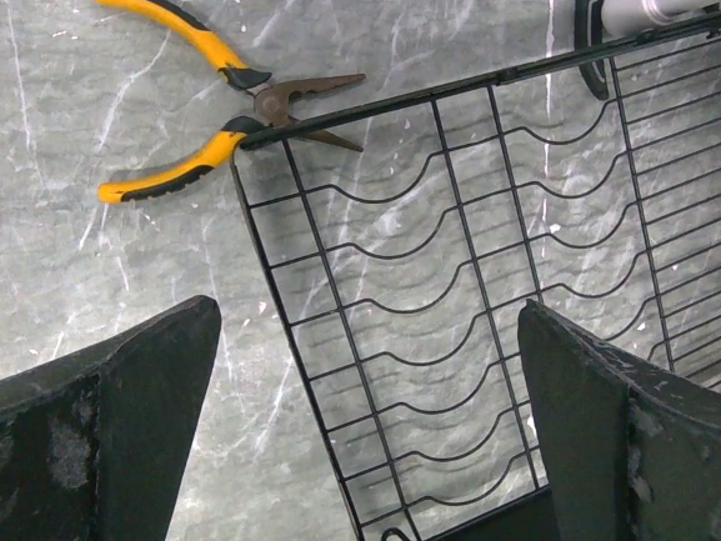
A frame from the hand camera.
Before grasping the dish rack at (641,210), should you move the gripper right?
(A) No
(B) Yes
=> B
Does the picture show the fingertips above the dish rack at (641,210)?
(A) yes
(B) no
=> B
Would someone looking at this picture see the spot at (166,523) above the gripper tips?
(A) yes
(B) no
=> B
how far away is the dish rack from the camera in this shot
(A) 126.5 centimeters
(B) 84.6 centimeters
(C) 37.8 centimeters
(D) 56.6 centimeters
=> C
